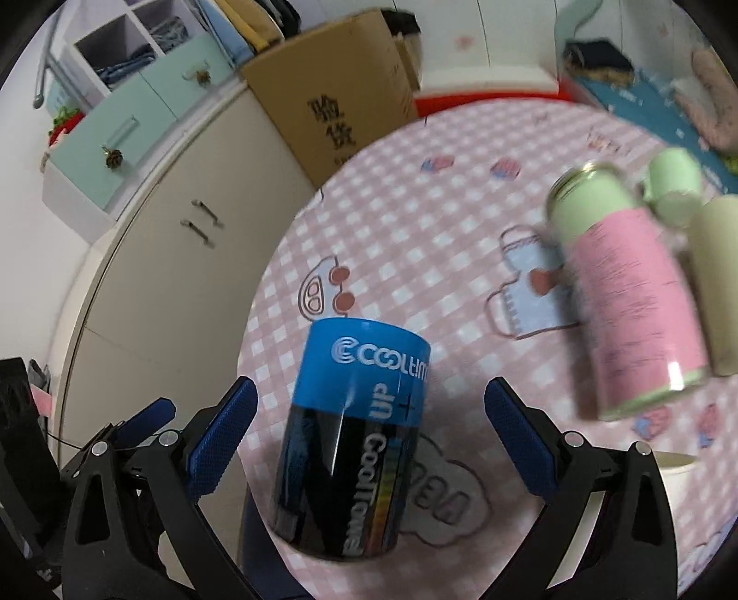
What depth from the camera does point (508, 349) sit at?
0.154 meters

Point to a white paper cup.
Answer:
[678,466]

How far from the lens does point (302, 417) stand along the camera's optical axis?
96 mm

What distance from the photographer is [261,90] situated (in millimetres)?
713

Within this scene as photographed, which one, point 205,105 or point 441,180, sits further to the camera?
point 205,105

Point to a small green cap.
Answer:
(673, 175)

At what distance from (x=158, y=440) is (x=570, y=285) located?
8.85 inches

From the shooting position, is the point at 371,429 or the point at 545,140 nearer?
the point at 371,429

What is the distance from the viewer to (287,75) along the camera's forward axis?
659 mm

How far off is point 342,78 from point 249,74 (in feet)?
1.035

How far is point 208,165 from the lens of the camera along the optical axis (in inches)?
25.75

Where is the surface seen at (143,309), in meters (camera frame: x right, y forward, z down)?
(-0.526, 0.513, 0.022)

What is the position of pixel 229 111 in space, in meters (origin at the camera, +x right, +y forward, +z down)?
(-0.439, 0.677, -0.598)

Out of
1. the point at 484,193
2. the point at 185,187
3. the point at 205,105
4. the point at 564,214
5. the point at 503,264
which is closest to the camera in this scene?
the point at 564,214

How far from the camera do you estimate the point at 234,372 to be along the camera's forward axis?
2.586 ft

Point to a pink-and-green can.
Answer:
(622, 295)

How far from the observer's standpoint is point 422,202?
0.758 ft

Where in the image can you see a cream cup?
[715, 277]

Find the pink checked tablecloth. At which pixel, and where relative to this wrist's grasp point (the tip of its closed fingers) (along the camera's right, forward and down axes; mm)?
(415,240), offset (35, 86, -82)

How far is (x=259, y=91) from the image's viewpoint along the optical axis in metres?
0.716

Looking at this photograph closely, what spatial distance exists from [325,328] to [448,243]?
0.133 meters

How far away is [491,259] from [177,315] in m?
0.713
